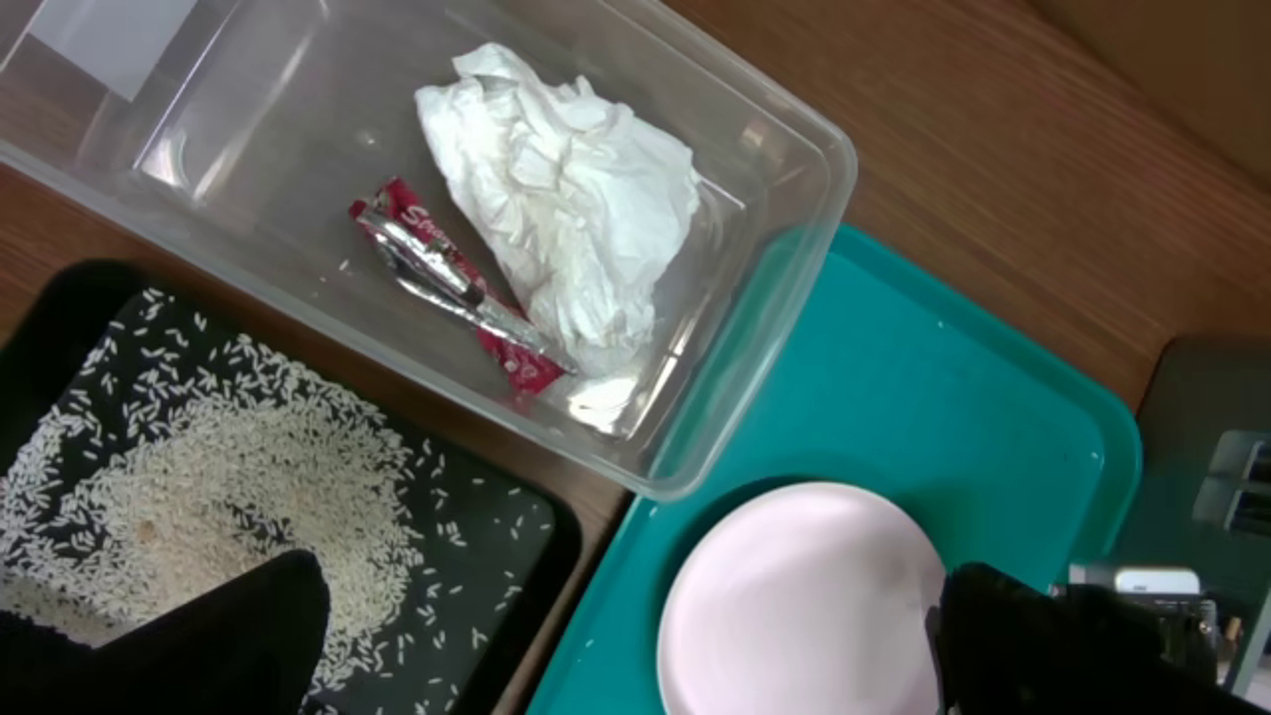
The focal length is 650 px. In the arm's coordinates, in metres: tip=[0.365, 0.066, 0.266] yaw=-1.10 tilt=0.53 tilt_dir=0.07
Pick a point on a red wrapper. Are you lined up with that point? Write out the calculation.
Red wrapper: pixel (531, 370)
Spot straight below the gripper: (541, 451)
Offset right in the image ≈ 0.001 m
Offset up in the image ≈ 0.034 m
Image right, in the arm's axes = (cos(yaw), sin(yaw)) = (cos(-1.10), sin(-1.10)) = (0.454, -0.891)
Image up, in the arm's axes = (-sin(yaw), cos(yaw)) = (0.891, 0.454)
Move = offset right * image right + offset up * image up = 0.001 * (0.454, -0.891) + 0.034 * (0.891, 0.454) = (0.031, 0.015) m
Target = tip + move = (0.365, 0.066) + (0.031, 0.015) = (0.396, 0.081) m
Length of the move = sqrt(0.031^2 + 0.015^2) = 0.034 m
Lined up (within 0.02 m)? 0.034 >= 0.02, so no
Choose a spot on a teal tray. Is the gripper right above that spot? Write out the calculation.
Teal tray: pixel (916, 406)
Spot straight below the gripper: (541, 451)
Offset right in the image ≈ 0.242 m
Offset up in the image ≈ 0.013 m
Image right, in the arm's axes = (cos(yaw), sin(yaw)) = (cos(-1.10), sin(-1.10)) = (0.454, -0.891)
Image up, in the arm's axes = (-sin(yaw), cos(yaw)) = (0.891, 0.454)
Move = offset right * image right + offset up * image up = 0.242 * (0.454, -0.891) + 0.013 * (0.891, 0.454) = (0.121, -0.210) m
Target = tip + move = (0.365, 0.066) + (0.121, -0.210) = (0.486, -0.144) m
Length of the move = sqrt(0.121^2 + (-0.210)^2) = 0.242 m
Lined up (within 0.02 m)? 0.242 >= 0.02, so no
